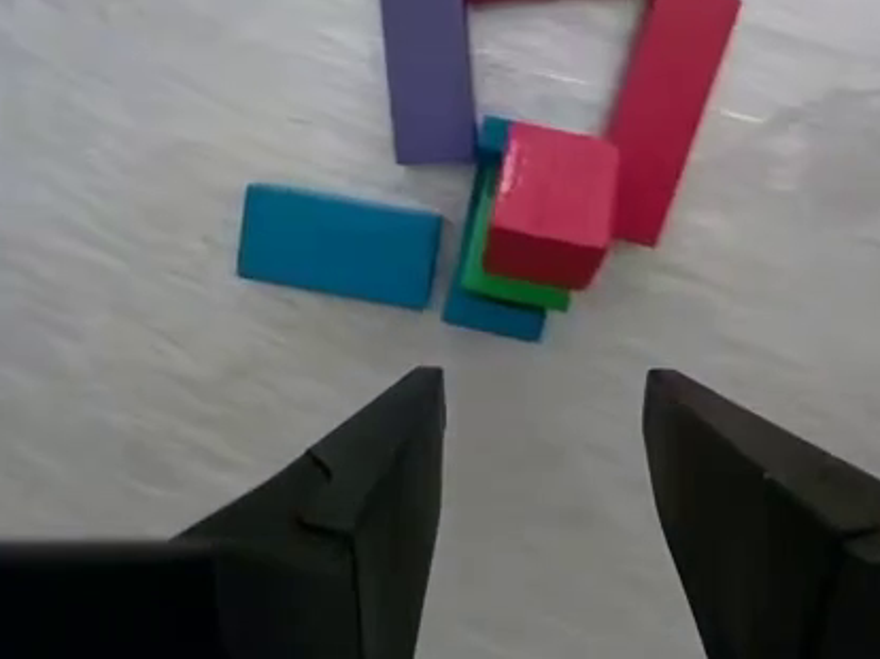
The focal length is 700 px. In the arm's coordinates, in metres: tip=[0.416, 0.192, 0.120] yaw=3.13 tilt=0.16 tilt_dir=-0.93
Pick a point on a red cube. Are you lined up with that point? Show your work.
Red cube: pixel (553, 205)
Going straight down, the gripper lands at: (561, 283)
Error right in the picture ≈ -0.002 m
Error up in the picture ≈ 0.022 m
Picture right, in the arm's axes = (cos(yaw), sin(yaw)) = (cos(3.13), sin(3.13)) = (-1.000, 0.012)
Picture up, in the arm's axes = (-sin(yaw), cos(yaw)) = (-0.012, -1.000)
Move = error right · picture right + error up · picture up = -0.002 · (-1.000, 0.012) + 0.022 · (-0.012, -1.000) = (0.002, -0.022) m
Goal = tip + move = (0.416, 0.192) + (0.002, -0.022) = (0.418, 0.170) m
Length of the move = √(0.002² + (-0.022)²) = 0.022 m
Lined up (within 0.02 m)? 0.022 ≥ 0.02, so no
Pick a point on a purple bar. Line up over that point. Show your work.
Purple bar: pixel (424, 26)
Going straight down, the gripper lands at: (561, 283)
Error right in the picture ≈ -0.041 m
Error up in the picture ≈ 0.068 m
Picture right, in the arm's axes = (cos(yaw), sin(yaw)) = (cos(3.13), sin(3.13)) = (-1.000, 0.012)
Picture up, in the arm's axes = (-sin(yaw), cos(yaw)) = (-0.012, -1.000)
Move = error right · picture right + error up · picture up = -0.041 · (-1.000, 0.012) + 0.068 · (-0.012, -1.000) = (0.040, -0.068) m
Goal = tip + move = (0.416, 0.192) + (0.040, -0.068) = (0.456, 0.124) m
Length of the move = √(0.040² + (-0.068)²) = 0.079 m
Lined up already (within 0.02 m)? 0.079 ≥ 0.02, so no
